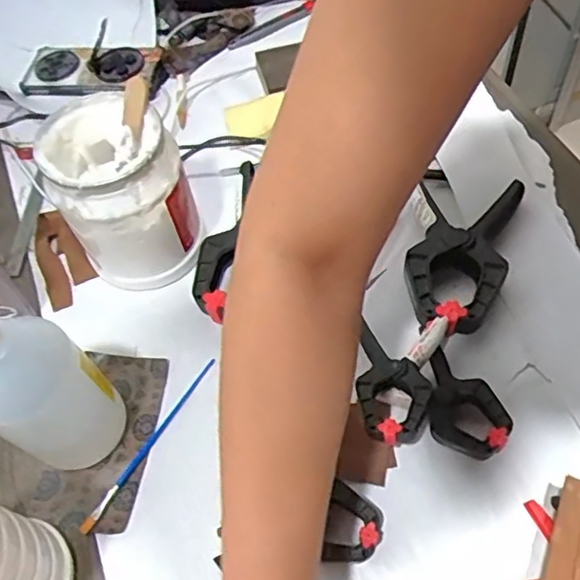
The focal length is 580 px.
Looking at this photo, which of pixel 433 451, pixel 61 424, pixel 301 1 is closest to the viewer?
pixel 61 424

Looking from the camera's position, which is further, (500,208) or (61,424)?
(500,208)

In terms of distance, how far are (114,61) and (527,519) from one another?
734 millimetres

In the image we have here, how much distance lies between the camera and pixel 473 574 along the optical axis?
0.422m

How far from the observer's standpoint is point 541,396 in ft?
1.574

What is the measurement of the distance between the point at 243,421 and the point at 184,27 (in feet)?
2.388

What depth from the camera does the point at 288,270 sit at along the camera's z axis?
0.299 m

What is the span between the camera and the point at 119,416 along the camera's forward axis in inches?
18.97

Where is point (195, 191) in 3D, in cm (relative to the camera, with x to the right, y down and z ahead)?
(-10.8, -11.3, 66.7)

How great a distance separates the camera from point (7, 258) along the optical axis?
60.9cm

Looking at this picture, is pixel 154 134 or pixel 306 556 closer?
pixel 306 556

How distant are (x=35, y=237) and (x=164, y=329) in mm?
204

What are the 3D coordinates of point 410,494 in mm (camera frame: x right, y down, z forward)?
(93, 159, 450)

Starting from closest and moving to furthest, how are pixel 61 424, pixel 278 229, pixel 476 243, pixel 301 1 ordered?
pixel 278 229
pixel 61 424
pixel 476 243
pixel 301 1

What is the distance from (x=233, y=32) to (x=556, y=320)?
2.009 feet

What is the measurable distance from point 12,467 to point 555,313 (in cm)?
47.8

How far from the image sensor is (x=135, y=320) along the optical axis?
0.549 meters

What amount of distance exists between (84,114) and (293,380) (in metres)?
0.344

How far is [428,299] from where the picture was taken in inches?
19.91

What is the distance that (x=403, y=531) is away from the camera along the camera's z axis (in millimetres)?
439

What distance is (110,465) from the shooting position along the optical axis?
1.574 ft

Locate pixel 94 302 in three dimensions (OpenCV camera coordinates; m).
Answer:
(-0.190, 0.012, 0.566)

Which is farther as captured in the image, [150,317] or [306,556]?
[150,317]
